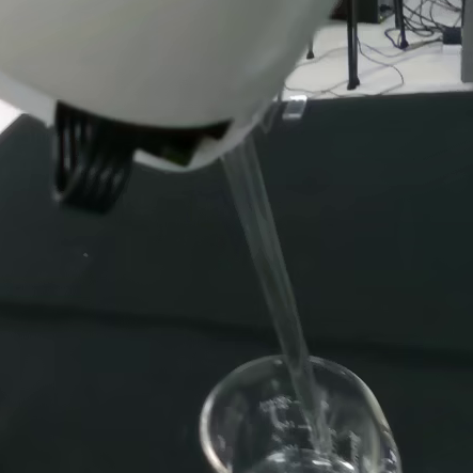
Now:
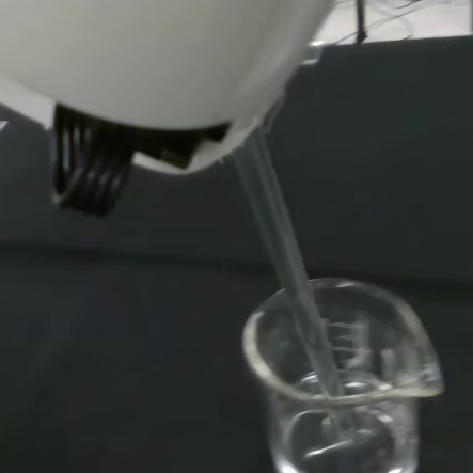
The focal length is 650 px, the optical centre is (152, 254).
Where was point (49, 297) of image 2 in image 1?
[14, 358]
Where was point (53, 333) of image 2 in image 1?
[16, 398]
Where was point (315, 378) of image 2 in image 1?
[279, 457]
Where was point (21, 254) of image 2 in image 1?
out of view
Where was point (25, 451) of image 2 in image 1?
out of view
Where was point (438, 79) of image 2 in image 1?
[417, 136]
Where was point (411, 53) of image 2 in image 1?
[391, 109]
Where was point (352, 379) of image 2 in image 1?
[319, 461]
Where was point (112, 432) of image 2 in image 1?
out of view
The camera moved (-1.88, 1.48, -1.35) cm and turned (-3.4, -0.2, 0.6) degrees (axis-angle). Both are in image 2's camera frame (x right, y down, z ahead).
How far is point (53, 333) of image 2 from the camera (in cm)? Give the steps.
In image 1: (16, 398)
Lens distortion: small
Without the rotation = (16, 398) rotated by (3.4, 0.2, -0.6) degrees = (21, 359)
Disparity in x = 21 - 53 = -32 px
Pixels from centre = 21 - 152 = -131 px
Depth = (focal length * move right - pixels from centre * move ahead) / disparity = (650 * (-1.88) - (-131) * (-1.35)) / (-32) = (-1222 - 176.85) / (-32) = -1398.85 / (-32) = 43.7 cm
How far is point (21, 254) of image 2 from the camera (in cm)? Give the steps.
In image 1: out of view, so can't triangulate
Depth: about 51.5 cm
